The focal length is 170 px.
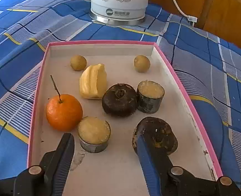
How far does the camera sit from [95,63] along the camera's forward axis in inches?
10.69

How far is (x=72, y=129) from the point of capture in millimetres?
179

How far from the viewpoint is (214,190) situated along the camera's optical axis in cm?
6.8

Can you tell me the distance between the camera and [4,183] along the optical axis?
0.064 meters

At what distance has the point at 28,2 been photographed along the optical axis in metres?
0.470

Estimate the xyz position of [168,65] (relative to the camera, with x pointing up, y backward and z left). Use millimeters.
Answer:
(50, -253, -74)

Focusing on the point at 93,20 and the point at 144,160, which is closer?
the point at 144,160

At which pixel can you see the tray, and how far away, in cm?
(165, 63), 25.8 cm

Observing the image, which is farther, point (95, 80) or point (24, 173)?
point (95, 80)

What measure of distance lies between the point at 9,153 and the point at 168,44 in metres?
0.338

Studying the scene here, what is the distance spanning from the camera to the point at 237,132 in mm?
228

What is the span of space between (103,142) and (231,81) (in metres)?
0.315

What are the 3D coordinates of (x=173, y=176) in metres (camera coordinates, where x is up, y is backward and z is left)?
(-0.038, -0.075, -0.026)

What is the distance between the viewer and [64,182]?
82 mm

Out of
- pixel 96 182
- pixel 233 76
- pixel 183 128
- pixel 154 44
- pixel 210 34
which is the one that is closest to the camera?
pixel 96 182

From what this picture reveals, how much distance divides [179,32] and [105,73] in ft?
0.923

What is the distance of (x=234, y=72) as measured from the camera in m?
0.347

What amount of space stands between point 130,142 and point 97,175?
0.054 m
